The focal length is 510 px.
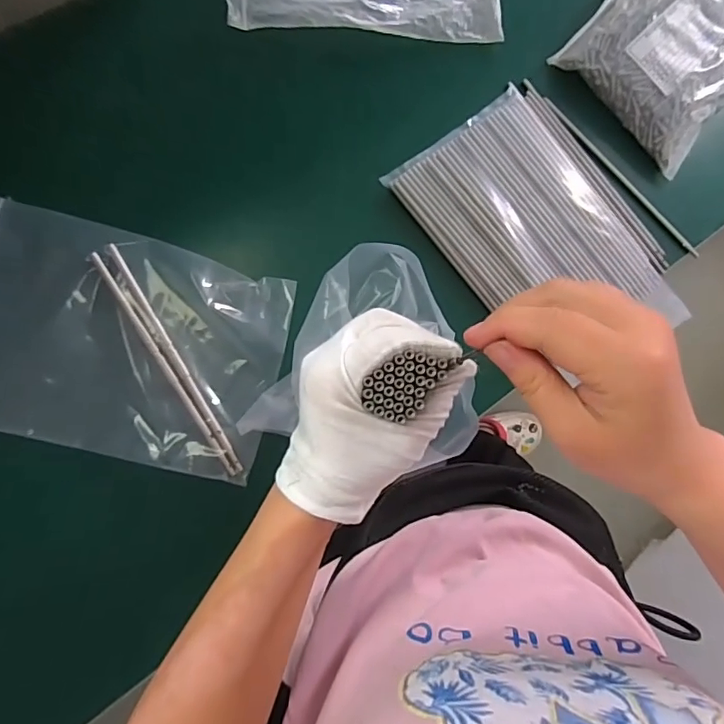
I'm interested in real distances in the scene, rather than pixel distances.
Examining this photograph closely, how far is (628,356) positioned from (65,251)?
49.4 centimetres

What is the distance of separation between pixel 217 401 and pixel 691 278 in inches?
66.82

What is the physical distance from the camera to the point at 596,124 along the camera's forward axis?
1.793ft

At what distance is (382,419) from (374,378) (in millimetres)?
22

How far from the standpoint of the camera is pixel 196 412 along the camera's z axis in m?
0.490

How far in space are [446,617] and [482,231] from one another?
36.4cm

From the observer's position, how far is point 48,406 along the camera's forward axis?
0.487 m

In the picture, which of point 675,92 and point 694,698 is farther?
point 675,92

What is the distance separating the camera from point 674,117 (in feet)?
1.684

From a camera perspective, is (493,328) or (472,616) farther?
(472,616)

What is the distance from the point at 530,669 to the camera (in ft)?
0.804

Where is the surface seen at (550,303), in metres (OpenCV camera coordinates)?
(0.082, -0.026, 0.215)

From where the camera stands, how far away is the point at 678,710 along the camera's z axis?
0.680 feet

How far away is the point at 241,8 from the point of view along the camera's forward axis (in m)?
0.504

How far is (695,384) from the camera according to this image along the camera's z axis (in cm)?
170.3

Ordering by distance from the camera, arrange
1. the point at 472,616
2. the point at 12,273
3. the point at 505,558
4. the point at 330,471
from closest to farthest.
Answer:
1. the point at 330,471
2. the point at 472,616
3. the point at 505,558
4. the point at 12,273

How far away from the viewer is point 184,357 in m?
0.499

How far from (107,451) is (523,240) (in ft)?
1.480

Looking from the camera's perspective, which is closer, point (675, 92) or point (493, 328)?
point (493, 328)

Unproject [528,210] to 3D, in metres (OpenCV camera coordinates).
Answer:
(0.178, -0.163, 0.521)

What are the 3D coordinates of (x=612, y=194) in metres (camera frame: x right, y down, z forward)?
(0.280, -0.187, 0.536)

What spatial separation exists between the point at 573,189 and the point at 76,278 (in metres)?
0.507

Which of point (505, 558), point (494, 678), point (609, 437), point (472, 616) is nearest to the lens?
point (609, 437)
